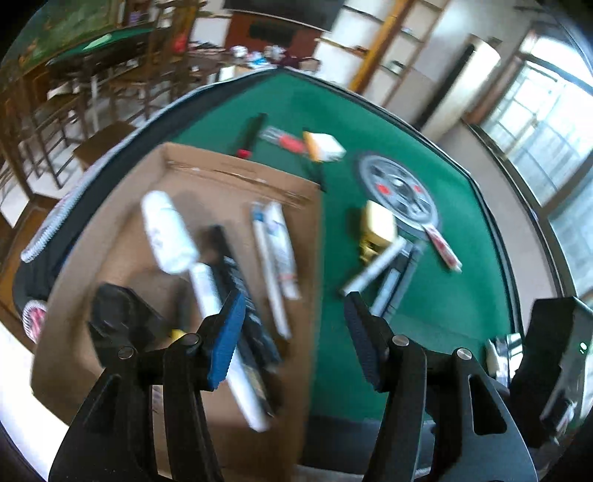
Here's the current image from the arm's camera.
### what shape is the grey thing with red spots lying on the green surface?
It's round and flat, like a disc.

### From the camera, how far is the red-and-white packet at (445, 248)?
around 0.342 m

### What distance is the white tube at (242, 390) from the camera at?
around 0.143 m

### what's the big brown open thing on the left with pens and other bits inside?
It's a cardboard box or tray.

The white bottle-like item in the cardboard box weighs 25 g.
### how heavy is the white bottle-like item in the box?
25 g

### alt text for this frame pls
Black robot grippers over a green-topped table with a cardboard box of pens and assorted small items.

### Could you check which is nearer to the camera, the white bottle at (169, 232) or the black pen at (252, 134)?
the white bottle

